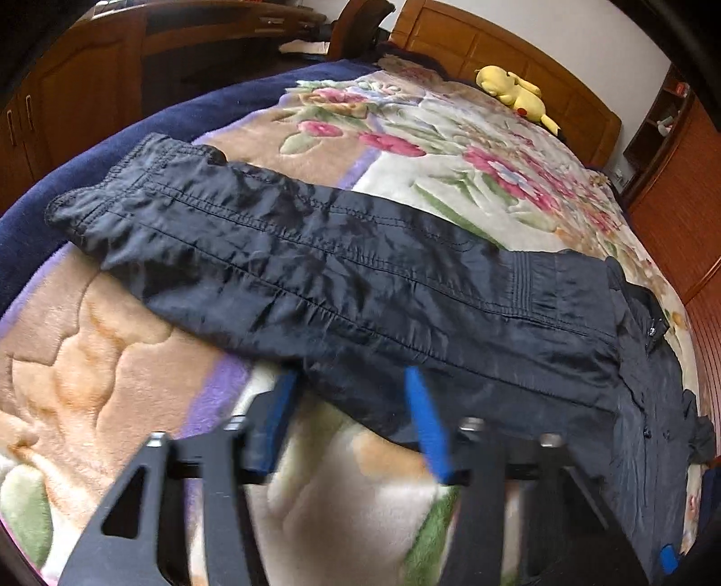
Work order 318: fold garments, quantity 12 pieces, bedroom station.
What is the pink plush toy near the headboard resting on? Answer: The plush toy is yellow, not pink, and it is resting on the bed.
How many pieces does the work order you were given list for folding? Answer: 12 pieces
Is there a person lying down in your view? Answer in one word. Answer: No
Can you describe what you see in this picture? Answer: A dark jacket is spread out on a bed with a floral blanket, with gripper fingers in front, a yellow plush toy near the wooden headboard, and wooden furniture around the room.
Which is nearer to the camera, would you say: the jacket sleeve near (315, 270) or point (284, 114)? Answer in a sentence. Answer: Pretty sure it's the jacket sleeve near (315, 270).
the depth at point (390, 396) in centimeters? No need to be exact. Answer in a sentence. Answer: Its depth is about 10 centimetres.
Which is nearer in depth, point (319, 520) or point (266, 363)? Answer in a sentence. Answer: The nearer one is point (319, 520).
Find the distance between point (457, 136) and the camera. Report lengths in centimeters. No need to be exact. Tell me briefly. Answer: Depth: 37 centimetres.
